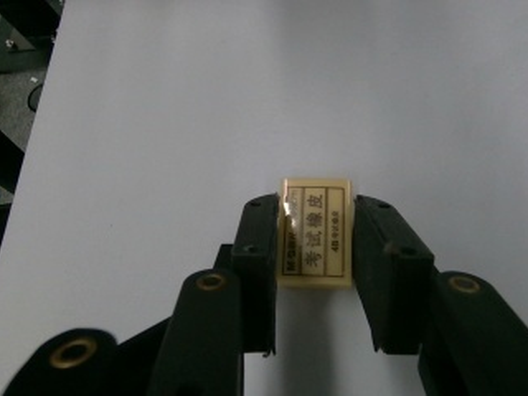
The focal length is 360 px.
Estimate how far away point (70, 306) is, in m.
0.122
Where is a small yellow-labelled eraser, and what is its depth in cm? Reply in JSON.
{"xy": [315, 221], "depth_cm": 9.5}
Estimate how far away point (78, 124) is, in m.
0.147
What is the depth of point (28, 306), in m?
0.123
